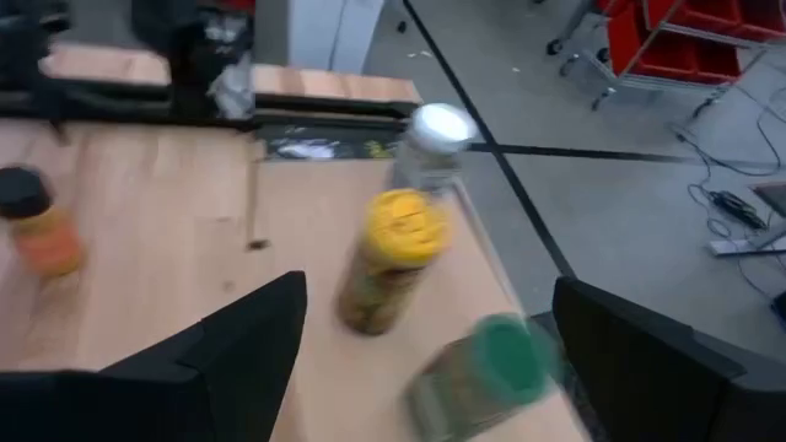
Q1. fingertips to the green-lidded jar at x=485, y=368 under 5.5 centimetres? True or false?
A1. false

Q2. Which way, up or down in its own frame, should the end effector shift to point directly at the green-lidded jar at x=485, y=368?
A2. down

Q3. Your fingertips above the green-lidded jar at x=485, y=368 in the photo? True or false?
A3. true

